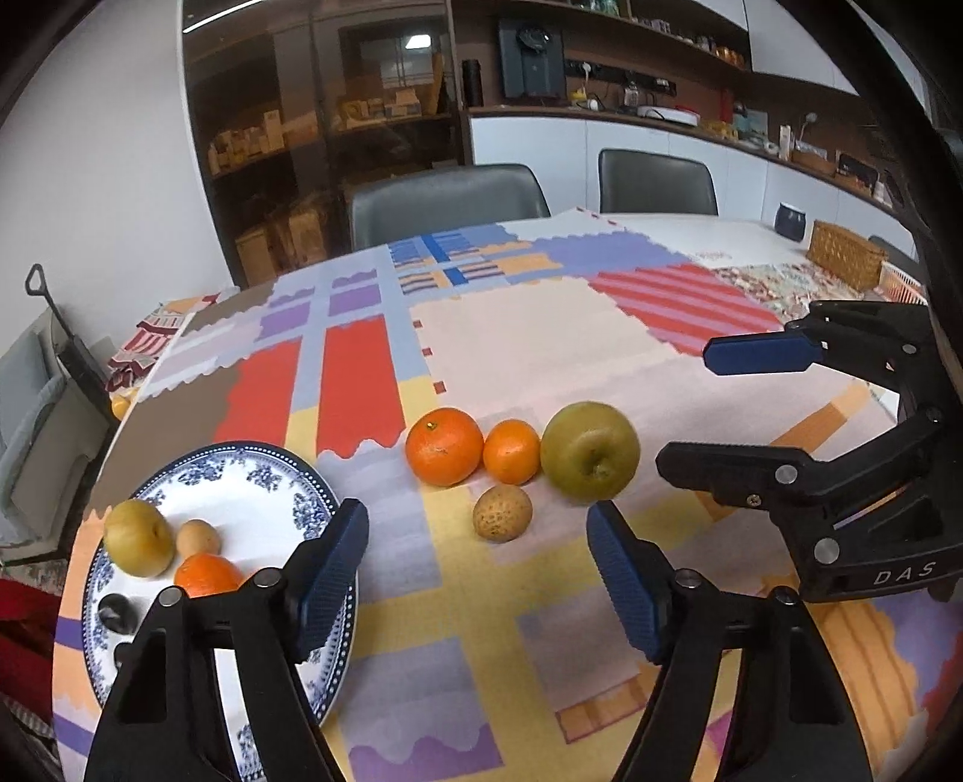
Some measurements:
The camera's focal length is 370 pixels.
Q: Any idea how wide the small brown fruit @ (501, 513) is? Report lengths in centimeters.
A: Approximately 2.7 cm.
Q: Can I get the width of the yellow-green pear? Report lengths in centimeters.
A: Somewhere near 4.6 cm.
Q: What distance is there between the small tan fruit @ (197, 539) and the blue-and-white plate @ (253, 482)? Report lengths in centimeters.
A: The distance is about 5.5 cm.
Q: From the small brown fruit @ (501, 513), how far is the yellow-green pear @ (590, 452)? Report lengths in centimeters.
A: roughly 4.7 cm
